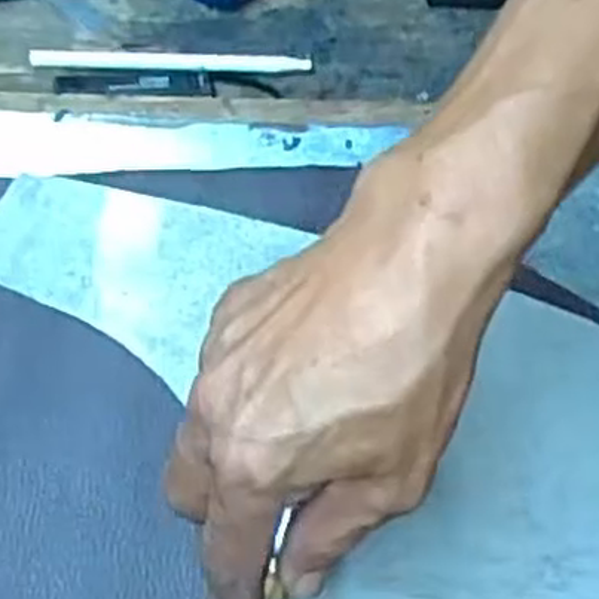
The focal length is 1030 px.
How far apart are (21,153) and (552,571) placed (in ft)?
0.93

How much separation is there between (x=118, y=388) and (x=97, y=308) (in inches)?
1.44

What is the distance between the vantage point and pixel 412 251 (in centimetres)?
29.2

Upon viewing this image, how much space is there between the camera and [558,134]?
29.8cm

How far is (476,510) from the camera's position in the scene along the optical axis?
0.40 metres

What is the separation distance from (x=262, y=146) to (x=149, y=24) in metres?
0.12

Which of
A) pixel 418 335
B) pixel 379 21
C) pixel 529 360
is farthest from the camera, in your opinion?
pixel 379 21

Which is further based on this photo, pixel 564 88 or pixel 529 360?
pixel 529 360

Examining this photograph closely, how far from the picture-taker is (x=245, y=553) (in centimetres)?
32.2

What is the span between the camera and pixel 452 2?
54.9cm

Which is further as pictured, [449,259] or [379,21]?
[379,21]

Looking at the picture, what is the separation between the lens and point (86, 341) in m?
0.42

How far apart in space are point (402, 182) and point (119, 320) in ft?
0.55

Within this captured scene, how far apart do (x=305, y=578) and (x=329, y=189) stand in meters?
0.18

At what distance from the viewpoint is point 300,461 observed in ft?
0.98

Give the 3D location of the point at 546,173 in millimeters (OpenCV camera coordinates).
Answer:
(70, -36, 297)

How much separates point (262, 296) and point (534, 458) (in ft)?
0.47

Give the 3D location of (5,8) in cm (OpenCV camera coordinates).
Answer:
(-15.7, -15.6, 53.1)

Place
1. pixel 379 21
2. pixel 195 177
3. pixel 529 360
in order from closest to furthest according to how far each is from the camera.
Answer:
pixel 529 360 < pixel 195 177 < pixel 379 21

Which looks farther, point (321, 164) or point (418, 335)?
point (321, 164)

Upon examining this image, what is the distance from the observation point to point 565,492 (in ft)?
1.32

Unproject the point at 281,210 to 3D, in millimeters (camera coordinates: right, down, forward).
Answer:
(-8, -39, 447)

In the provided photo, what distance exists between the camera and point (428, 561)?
15.44 inches
